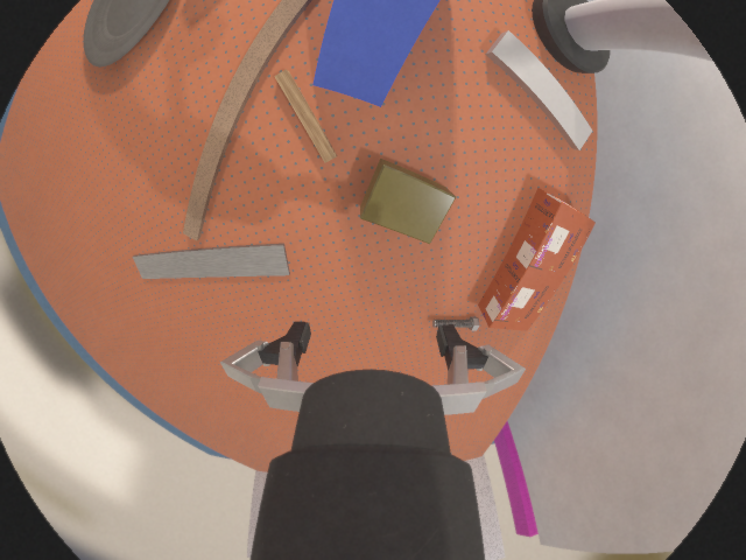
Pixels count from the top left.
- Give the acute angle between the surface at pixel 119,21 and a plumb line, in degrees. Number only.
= 90
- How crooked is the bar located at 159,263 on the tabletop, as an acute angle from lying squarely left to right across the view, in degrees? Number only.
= 1
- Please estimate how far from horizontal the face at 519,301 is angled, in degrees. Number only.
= 0
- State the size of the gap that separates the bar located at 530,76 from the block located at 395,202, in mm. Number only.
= 118
